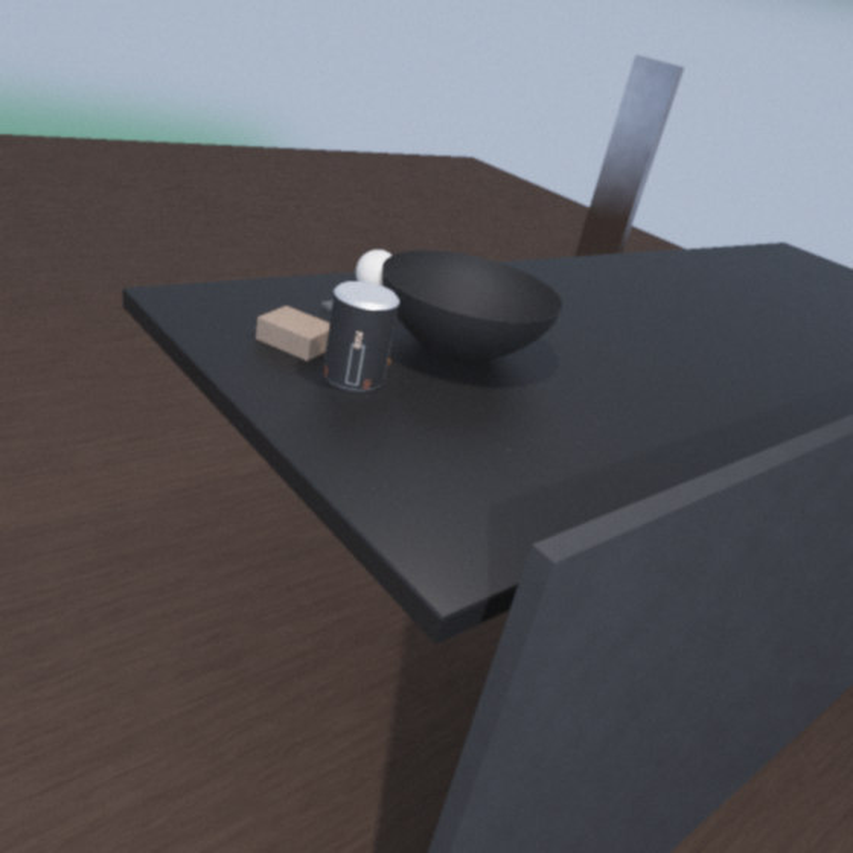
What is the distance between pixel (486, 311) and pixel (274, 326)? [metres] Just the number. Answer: 0.327
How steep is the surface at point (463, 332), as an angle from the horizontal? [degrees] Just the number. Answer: 65
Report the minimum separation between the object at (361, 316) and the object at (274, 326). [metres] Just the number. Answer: 0.025
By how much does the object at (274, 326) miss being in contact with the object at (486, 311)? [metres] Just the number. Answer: 0.075
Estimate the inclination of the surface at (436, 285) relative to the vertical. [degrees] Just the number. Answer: 38
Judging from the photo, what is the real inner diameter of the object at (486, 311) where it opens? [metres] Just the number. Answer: 0.242
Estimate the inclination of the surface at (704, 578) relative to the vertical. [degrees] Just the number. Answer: 0
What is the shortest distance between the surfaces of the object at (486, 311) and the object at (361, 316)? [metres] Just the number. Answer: 0.038
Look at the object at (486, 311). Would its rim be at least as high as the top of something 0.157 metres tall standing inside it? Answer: Nope
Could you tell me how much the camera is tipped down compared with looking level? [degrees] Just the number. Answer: 29
